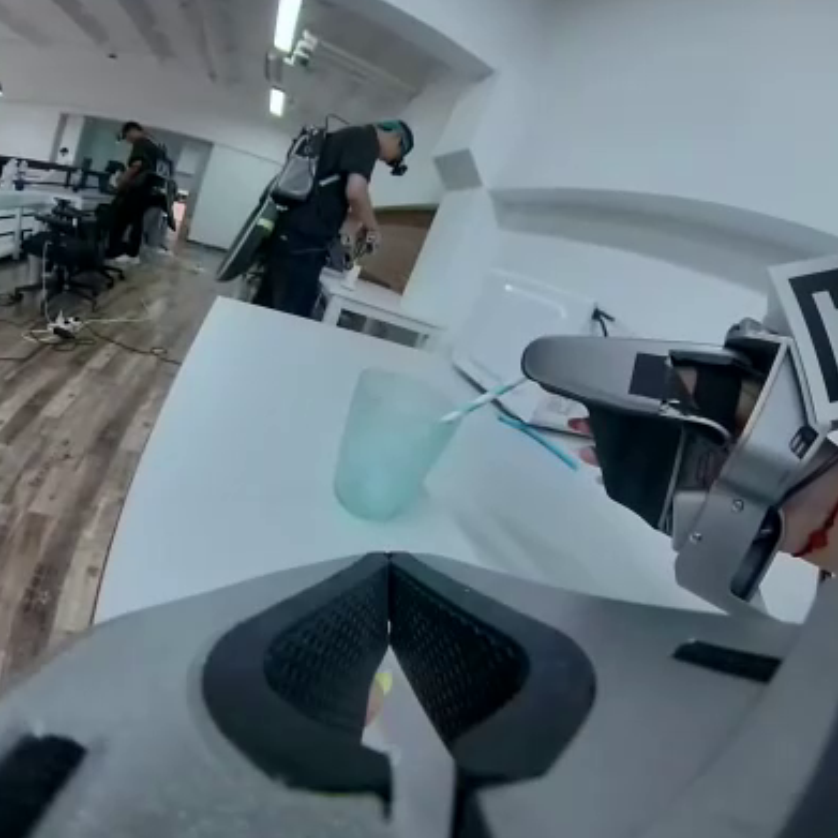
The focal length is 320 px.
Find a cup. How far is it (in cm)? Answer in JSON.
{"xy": [393, 444], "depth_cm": 20.2}
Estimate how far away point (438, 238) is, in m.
1.74
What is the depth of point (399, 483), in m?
0.22
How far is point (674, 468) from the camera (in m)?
0.13
